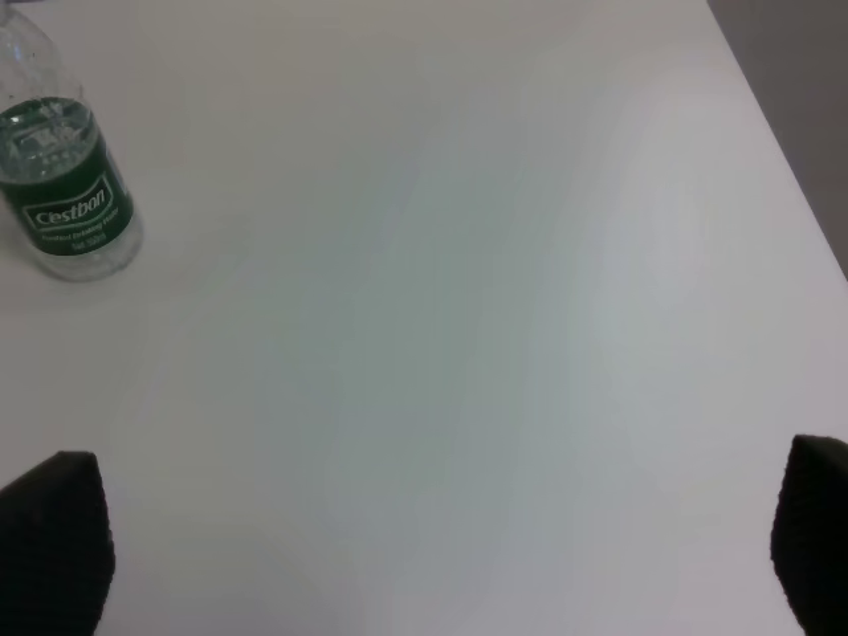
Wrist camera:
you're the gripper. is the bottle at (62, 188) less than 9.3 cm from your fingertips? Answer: Nope
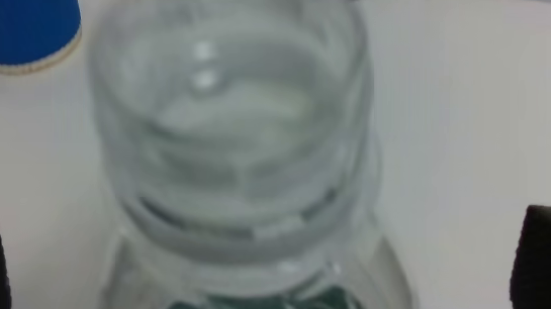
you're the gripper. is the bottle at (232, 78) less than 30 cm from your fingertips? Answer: Yep
